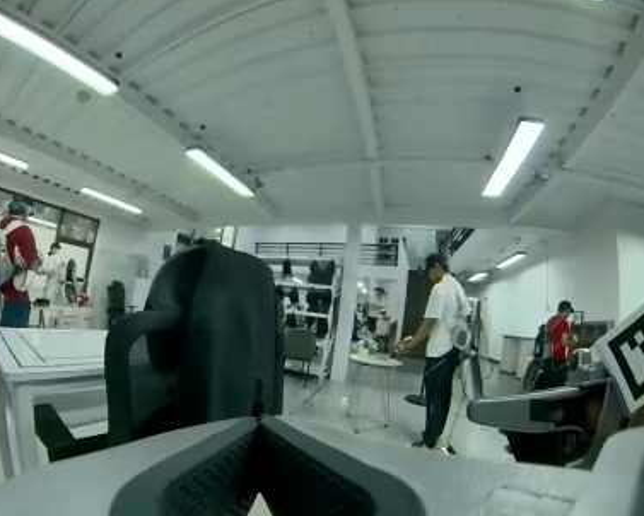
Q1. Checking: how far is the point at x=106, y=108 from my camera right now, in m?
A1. 1.98 m

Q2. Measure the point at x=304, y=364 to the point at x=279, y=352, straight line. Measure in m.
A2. 3.26 m

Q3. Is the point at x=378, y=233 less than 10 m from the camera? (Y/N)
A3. Y

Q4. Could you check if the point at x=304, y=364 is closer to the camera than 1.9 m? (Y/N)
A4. N

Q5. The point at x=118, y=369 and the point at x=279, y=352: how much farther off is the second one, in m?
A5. 0.30 m

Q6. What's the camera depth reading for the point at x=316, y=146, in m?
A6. 2.96 m

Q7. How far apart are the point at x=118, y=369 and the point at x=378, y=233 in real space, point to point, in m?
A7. 5.79 m

